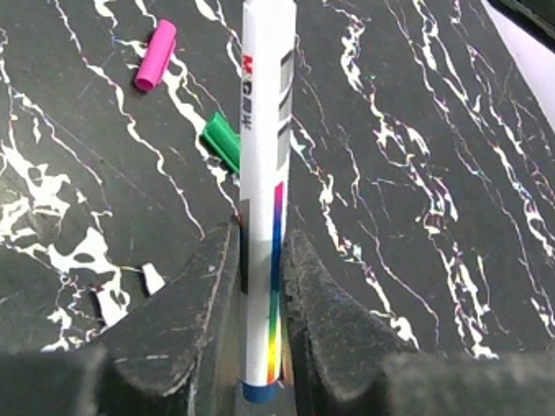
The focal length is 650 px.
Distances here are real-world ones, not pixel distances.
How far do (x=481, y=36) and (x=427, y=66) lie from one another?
0.11 metres

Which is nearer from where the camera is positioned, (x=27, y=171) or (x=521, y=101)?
(x=27, y=171)

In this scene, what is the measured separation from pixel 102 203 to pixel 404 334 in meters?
0.21

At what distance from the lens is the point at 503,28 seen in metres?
0.63

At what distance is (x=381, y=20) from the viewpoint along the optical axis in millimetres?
501

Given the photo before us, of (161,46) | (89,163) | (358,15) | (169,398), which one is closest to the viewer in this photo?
(169,398)

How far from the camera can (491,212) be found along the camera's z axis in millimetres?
519

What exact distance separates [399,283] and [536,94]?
0.33 metres

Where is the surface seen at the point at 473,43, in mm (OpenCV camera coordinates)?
(181, -152, 586)

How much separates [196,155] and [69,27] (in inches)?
3.65

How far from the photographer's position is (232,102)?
37.6 cm

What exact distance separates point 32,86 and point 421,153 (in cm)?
28.8

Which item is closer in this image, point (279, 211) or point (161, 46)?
point (279, 211)

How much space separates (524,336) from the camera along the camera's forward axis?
496mm

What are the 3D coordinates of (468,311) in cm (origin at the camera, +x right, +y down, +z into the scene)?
(13.4, 7.2, 46.1)

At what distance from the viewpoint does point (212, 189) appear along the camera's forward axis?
13.71 inches

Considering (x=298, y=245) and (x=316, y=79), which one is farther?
(x=316, y=79)

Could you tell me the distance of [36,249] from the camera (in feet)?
0.92

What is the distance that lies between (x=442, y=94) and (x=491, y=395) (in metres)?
0.52

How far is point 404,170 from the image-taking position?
463 millimetres

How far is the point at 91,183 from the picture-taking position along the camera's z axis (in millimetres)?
304

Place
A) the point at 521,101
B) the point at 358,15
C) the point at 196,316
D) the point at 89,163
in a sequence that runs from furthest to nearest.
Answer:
the point at 521,101 → the point at 358,15 → the point at 89,163 → the point at 196,316

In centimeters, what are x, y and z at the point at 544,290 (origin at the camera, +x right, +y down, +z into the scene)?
(21.8, 6.6, 53.4)
